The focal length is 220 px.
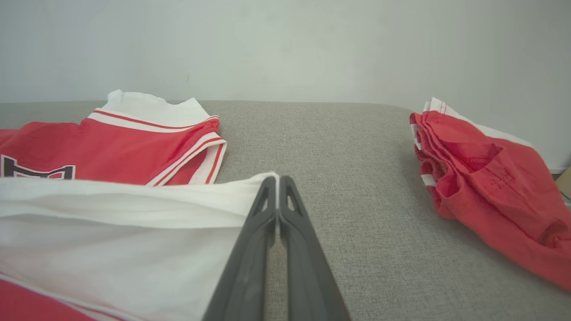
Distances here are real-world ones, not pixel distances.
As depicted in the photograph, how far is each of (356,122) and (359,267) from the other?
0.24 metres

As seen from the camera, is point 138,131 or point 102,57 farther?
point 102,57

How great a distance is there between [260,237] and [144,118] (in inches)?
10.88

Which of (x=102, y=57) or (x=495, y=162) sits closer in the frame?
(x=495, y=162)

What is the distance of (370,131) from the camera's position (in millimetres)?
314

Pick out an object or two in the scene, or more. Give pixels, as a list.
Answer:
- white sleeve [134, 209]

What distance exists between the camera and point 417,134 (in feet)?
0.77

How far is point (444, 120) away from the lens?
0.758ft

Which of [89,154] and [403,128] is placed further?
[403,128]

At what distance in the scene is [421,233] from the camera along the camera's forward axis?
18.3 centimetres

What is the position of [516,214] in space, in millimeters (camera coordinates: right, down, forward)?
(165, 27, 151)

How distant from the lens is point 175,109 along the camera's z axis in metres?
0.32

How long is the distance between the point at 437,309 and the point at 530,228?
94 mm

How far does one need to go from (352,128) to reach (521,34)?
55.0cm

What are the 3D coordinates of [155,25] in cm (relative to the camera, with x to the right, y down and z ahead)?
(-27.7, -32.2, 45.2)

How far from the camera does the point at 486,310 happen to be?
14.2 centimetres

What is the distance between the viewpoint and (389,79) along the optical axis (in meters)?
0.54

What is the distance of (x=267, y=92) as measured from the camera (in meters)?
0.55
